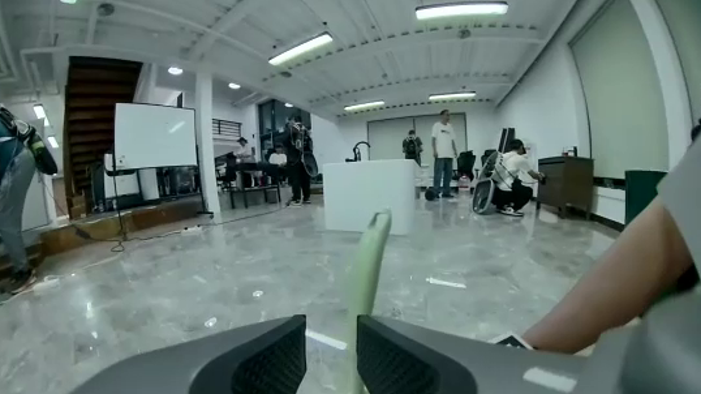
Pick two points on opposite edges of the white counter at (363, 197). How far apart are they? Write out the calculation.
True size ≈ 71.6 cm
Edge pixels: (323, 197), (414, 197)
Size in the image = 414 - 323 = 91 px
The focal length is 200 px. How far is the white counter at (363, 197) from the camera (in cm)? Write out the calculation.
Distance from the camera = focal length · true size / size in the image = 200 · 71.6 / 91 = 157.4 cm
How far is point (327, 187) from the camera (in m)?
1.597
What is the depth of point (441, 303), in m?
0.597
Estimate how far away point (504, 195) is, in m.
1.825
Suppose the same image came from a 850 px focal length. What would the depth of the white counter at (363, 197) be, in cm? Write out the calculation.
Distance from the camera = focal length · true size / size in the image = 850 · 71.6 / 91 = 668.8 cm
